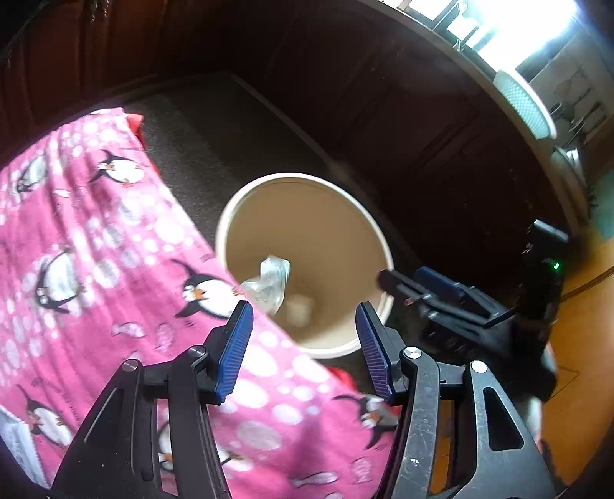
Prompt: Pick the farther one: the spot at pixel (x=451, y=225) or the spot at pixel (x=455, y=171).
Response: spot at pixel (x=451, y=225)

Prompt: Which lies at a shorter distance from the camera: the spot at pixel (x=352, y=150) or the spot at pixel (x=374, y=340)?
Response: spot at pixel (x=374, y=340)

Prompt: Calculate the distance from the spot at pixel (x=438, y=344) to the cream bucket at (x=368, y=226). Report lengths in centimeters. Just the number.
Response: 28.9

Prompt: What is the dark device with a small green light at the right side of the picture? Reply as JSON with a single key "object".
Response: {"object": "robotic arm"}

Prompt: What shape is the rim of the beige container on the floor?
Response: Round.

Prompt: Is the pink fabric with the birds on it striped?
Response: No, it's spotted.

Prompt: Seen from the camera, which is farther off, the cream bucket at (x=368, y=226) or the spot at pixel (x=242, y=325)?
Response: cream bucket at (x=368, y=226)

